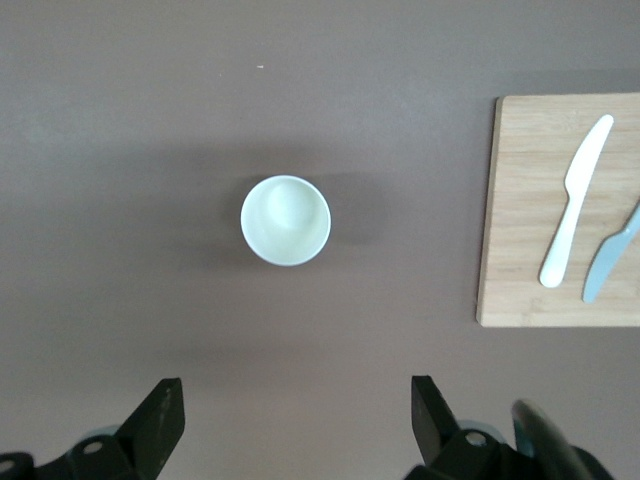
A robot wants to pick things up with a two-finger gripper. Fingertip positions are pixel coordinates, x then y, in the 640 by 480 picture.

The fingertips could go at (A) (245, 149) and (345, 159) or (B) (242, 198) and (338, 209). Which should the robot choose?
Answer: B

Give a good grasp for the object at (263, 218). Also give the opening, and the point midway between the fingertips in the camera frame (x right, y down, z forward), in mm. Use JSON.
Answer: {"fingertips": [[240, 231], [337, 236]], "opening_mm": 89, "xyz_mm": [-31, -7, 355]}

